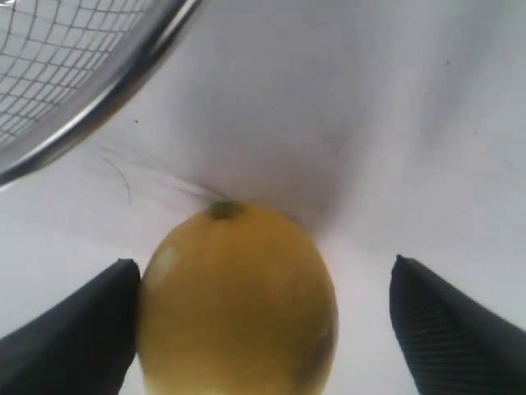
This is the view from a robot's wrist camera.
How far must the fingertips go to be at the lemon at 239,305 in inches?
=> 1.0 inches
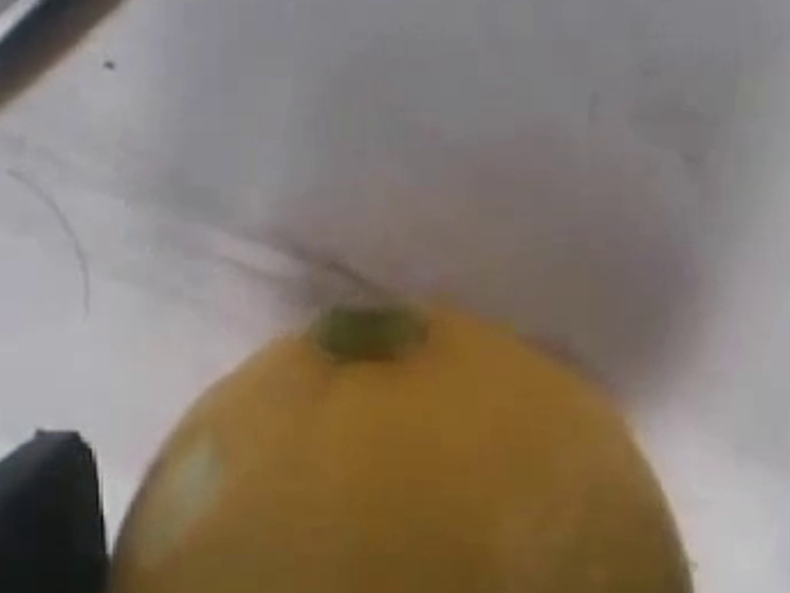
How far must the fingertips go to be at the lemon at 398,561 in inches?
=> 1.1 inches
